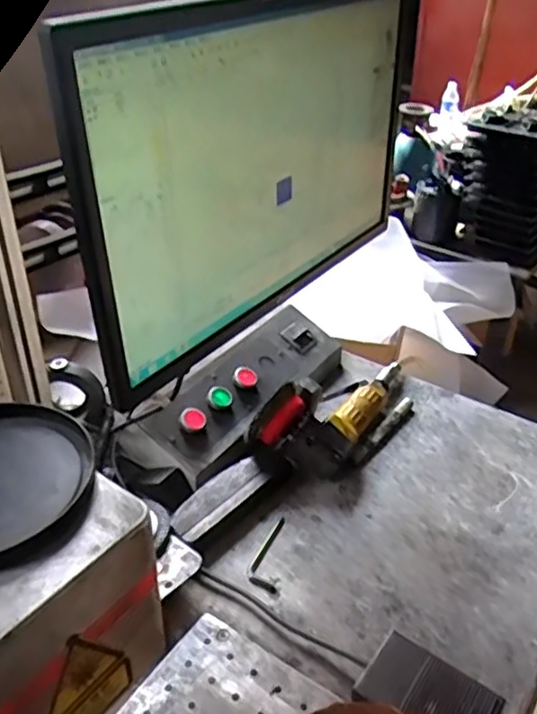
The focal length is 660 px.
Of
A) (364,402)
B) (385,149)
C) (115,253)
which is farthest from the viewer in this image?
(364,402)

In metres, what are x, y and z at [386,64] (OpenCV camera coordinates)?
(0.117, -0.291, 0.640)

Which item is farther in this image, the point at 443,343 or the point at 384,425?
the point at 443,343

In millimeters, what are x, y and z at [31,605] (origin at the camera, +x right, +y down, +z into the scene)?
(-84, 88, 240)

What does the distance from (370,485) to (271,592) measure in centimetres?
18.0

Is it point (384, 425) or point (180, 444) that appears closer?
point (180, 444)

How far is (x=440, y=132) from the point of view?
7.625 feet

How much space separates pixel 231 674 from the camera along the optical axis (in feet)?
1.838

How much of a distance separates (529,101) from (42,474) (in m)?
2.571

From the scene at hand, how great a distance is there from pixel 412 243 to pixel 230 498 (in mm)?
1315

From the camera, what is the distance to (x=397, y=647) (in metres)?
0.561

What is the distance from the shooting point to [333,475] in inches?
29.60

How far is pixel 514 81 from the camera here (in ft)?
7.757

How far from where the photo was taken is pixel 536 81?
2.255 meters

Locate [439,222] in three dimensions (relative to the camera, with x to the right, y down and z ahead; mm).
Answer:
(470, -371, 1787)

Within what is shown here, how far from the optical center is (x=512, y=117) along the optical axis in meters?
1.580

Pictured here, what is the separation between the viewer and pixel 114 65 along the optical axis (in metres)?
0.408

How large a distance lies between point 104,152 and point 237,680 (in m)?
0.429

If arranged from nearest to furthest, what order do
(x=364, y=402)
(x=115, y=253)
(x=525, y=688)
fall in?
(x=115, y=253) < (x=525, y=688) < (x=364, y=402)

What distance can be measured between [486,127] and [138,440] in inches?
50.45

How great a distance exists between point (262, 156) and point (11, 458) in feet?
1.180

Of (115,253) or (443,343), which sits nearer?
(115,253)

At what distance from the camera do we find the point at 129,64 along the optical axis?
0.416 m
